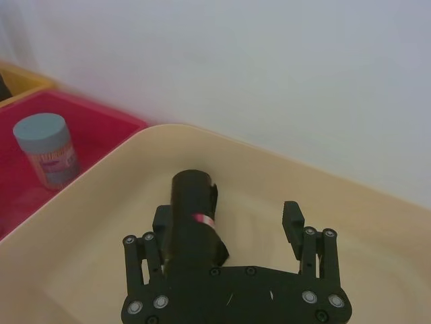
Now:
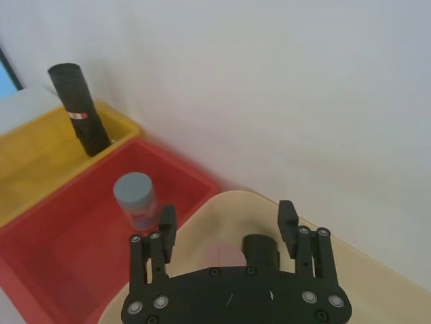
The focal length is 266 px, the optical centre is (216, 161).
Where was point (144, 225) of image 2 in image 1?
[59, 178]
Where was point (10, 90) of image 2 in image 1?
out of view
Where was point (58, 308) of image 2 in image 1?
out of view
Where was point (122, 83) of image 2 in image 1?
[24, 26]
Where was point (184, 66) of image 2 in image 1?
out of view
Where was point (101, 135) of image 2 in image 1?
[1, 92]
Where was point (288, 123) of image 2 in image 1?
[211, 20]
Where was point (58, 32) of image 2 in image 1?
out of view
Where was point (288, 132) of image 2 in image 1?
[212, 32]
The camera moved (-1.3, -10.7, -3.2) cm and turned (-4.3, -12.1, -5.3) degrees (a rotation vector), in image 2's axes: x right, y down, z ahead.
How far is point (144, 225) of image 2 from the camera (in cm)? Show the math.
Same point in image 1: (59, 178)
Lens distortion: small
Without the rotation = (59, 178) rotated by (4.3, 12.1, 5.3) degrees = (127, 147)
Disparity in y = 147 - 225 = -78 px
Pixels from centre = 147 - 161 = -14 px
Depth = (focal length × move down - pixels from centre × move ahead) / disparity = (266 × (-10.7) - (-14) × (-3.2)) / (-78) = (-2846.2 - 44.8) / (-78) = -2891 / (-78) = 37.1 cm
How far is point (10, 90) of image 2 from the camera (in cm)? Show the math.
Same point in image 1: out of view, so can't triangulate
Depth by eye ≈ 80.4 cm
